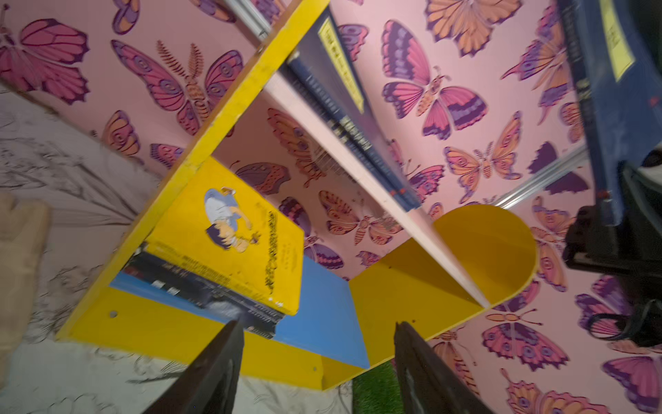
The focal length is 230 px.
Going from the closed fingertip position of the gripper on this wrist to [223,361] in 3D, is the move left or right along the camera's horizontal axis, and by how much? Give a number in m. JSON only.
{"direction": "left", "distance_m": 0.030}

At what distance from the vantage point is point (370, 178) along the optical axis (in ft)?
0.715

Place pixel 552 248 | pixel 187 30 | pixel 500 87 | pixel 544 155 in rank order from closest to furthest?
pixel 187 30
pixel 500 87
pixel 552 248
pixel 544 155

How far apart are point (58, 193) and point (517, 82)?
100.8cm

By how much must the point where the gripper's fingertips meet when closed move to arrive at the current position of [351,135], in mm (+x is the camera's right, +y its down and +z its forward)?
(29, -103, 100)

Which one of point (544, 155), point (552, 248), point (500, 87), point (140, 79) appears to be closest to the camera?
point (140, 79)

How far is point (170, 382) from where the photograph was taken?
1.138 feet

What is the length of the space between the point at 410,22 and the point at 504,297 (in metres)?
0.532

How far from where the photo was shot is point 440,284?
0.479 m

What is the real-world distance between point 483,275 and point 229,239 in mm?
454

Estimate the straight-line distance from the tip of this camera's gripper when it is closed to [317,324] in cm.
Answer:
39.5

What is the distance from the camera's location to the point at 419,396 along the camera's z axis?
7.6 cm

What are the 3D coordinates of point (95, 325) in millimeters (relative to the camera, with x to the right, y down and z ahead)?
(-301, 157, 314)

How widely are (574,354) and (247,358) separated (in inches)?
29.74

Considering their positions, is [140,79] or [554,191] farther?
[554,191]

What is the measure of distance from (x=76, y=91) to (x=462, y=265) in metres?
0.844

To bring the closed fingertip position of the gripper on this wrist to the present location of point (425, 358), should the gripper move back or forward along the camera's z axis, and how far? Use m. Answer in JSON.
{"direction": "back", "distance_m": 0.024}

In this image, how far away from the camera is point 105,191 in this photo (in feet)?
1.454

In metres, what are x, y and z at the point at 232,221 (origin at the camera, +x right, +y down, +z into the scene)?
(-0.116, 0.025, 0.317)

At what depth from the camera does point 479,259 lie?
455mm

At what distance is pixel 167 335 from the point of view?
0.371 meters

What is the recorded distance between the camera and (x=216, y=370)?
71 mm

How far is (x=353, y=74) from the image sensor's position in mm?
272

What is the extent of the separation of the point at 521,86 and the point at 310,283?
715 mm

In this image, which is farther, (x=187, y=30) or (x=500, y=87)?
(x=500, y=87)

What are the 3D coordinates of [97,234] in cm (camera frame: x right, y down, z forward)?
(-37.0, 5.1, 38.9)

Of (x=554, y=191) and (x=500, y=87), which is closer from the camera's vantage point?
(x=500, y=87)
